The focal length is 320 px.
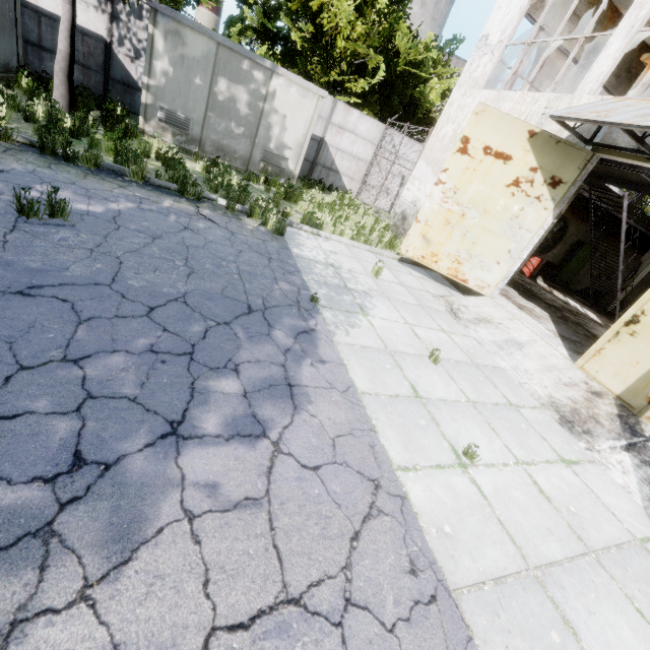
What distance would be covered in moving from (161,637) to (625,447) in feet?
21.9

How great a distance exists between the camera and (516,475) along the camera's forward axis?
3.85m

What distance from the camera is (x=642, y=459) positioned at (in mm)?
5055

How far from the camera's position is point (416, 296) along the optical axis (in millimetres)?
8039

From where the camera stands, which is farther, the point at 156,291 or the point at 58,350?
the point at 156,291

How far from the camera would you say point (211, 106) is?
10.7 m

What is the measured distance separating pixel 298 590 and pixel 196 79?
13011 mm

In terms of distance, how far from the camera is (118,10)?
1143 centimetres

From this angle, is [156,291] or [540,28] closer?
[156,291]

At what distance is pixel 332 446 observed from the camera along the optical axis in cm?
313

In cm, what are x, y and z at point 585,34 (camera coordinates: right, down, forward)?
(645, -720, 805)

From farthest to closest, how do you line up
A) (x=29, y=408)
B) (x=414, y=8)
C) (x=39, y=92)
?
(x=414, y=8) → (x=39, y=92) → (x=29, y=408)

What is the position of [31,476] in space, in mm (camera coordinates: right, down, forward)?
(-1815, 941, 2014)

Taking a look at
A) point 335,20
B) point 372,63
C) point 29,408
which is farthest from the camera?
point 372,63

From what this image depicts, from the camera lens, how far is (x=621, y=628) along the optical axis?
2.74 meters

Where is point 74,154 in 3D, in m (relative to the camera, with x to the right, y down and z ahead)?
(-4.88, -3.31, 6.33)

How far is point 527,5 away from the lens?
9.73 m

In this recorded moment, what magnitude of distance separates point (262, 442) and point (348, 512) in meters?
0.92

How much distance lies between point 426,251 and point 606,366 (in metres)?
4.78

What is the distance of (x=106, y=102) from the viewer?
39.4 ft

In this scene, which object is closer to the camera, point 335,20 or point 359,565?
point 359,565

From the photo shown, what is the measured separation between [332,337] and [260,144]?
9930mm

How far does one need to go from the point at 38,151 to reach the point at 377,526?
8.49m
